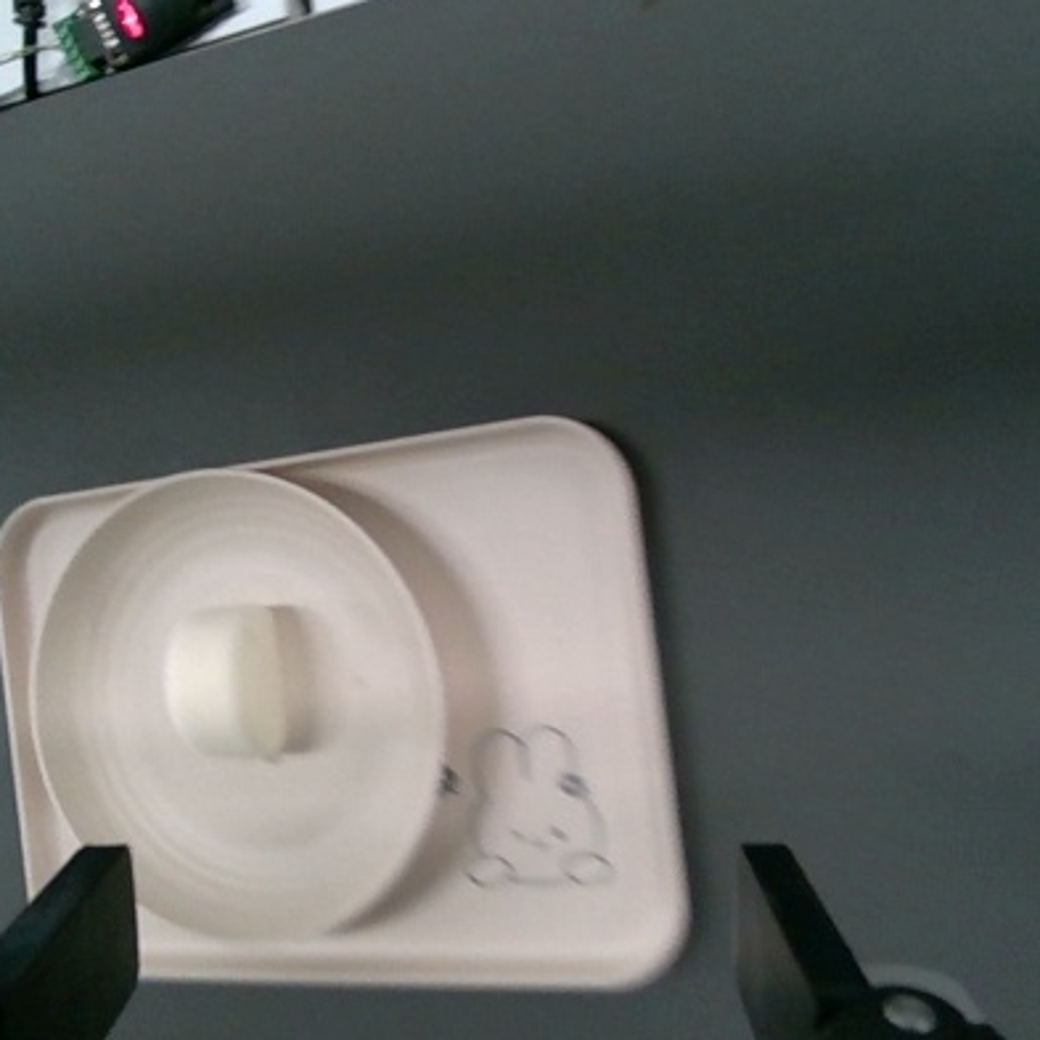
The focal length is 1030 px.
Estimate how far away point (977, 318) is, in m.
0.360
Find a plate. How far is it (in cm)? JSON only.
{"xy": [255, 848], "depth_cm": 44.6}
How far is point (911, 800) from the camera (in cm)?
36.7
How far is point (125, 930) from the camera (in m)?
0.147
